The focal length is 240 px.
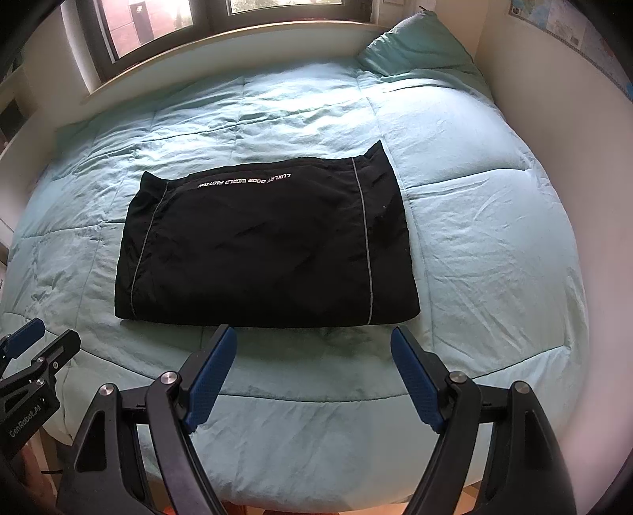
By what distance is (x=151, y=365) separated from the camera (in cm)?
32.1

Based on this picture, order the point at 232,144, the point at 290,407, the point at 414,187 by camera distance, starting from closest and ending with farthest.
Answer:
the point at 290,407, the point at 414,187, the point at 232,144

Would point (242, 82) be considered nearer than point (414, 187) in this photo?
No

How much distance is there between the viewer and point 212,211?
0.360 metres

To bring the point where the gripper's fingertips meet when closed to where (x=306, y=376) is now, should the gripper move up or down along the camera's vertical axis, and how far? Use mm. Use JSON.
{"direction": "down", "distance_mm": 122}

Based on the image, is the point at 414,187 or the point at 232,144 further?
the point at 232,144

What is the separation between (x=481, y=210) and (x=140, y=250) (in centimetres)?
59.0

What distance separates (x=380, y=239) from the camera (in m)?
0.337

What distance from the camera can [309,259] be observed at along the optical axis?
330 mm

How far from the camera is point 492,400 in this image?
0.064 meters

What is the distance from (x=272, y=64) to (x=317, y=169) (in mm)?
627

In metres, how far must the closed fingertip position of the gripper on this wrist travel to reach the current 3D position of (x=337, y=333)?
0.227

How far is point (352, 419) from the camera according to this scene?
0.283m

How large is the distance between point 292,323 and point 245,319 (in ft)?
0.217

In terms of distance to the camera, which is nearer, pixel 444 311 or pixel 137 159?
pixel 444 311

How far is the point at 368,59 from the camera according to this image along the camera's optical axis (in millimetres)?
588

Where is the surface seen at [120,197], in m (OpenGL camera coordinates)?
(-0.540, 0.179, -0.498)

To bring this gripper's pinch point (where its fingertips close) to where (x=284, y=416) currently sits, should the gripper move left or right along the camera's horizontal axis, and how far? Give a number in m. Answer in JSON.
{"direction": "left", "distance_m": 0.045}

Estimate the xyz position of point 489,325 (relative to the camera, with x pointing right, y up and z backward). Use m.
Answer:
(0.259, -0.094, -0.290)

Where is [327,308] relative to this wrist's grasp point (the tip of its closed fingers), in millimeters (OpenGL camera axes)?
(13, -22, -182)

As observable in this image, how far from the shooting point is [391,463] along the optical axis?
0.784ft

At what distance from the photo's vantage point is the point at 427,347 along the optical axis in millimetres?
319

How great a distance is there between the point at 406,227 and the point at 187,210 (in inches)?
14.09

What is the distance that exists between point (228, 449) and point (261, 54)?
107.3 cm

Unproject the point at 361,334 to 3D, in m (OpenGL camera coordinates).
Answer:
(0.065, -0.104, -0.343)

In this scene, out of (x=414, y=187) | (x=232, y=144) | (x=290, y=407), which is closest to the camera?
(x=290, y=407)

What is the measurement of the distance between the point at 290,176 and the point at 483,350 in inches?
16.10
